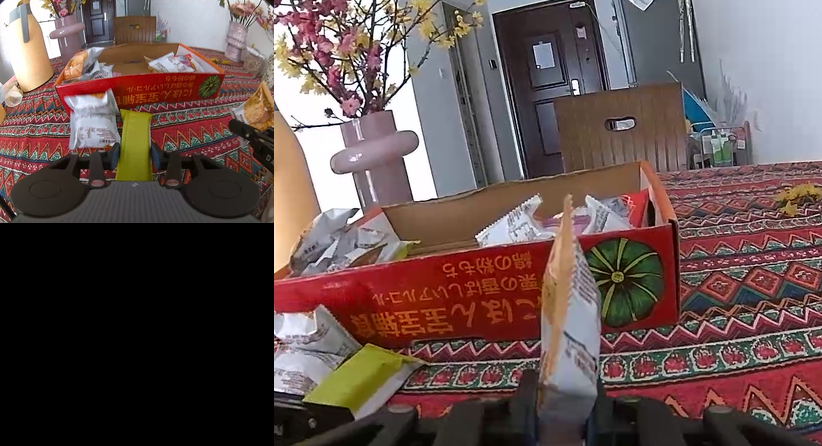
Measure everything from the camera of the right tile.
the red cardboard box @ (472, 308) vs the orange-and-white snack packet @ (570, 320) nearer camera = the orange-and-white snack packet
the green packet @ (361, 376) z distance from camera = 0.22 m
the red cardboard box @ (472, 308) ↔ the wooden chair @ (620, 126) distance = 1.04 m
